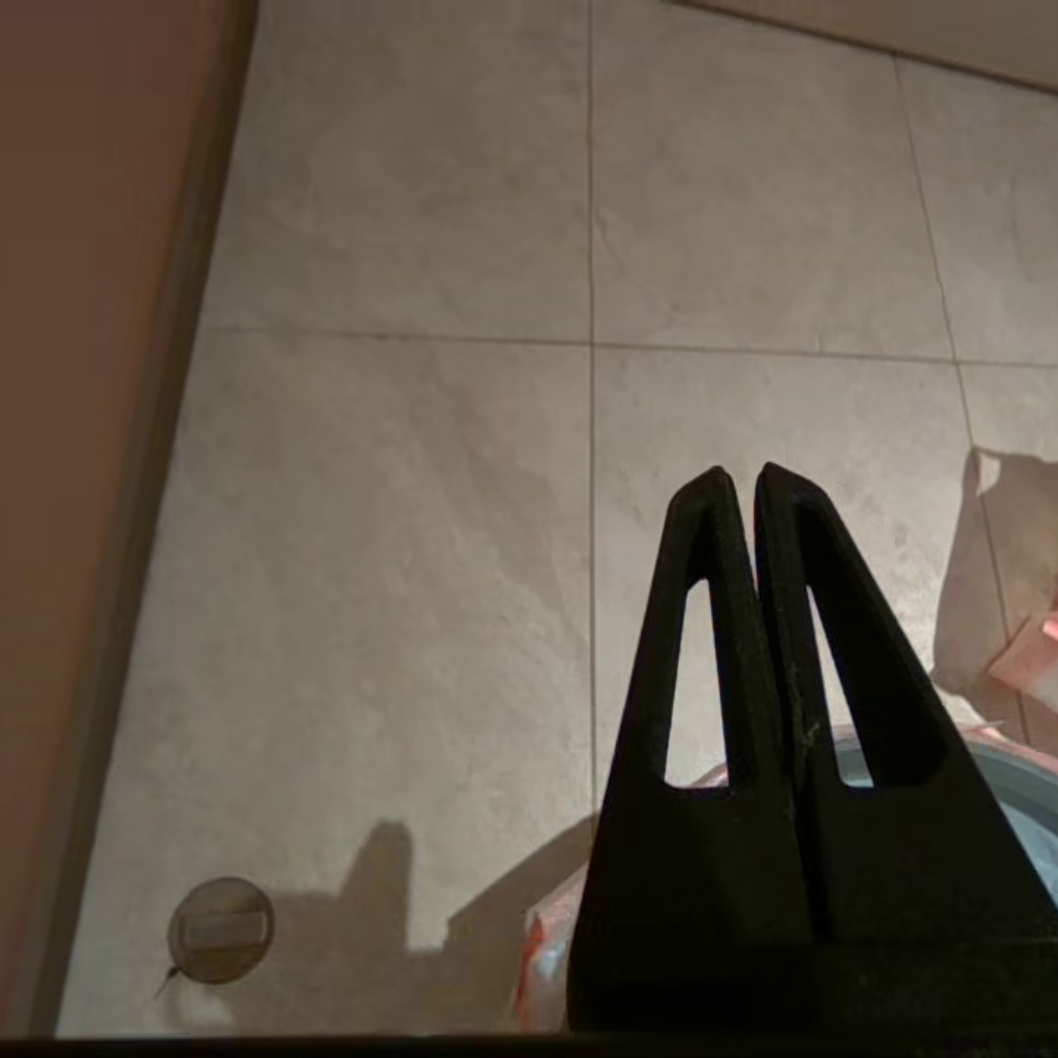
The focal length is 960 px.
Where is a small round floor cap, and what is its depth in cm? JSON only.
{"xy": [221, 930], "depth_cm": 57.7}
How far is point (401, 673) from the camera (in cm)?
65.9
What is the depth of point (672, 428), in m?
0.773
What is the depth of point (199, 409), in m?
0.723
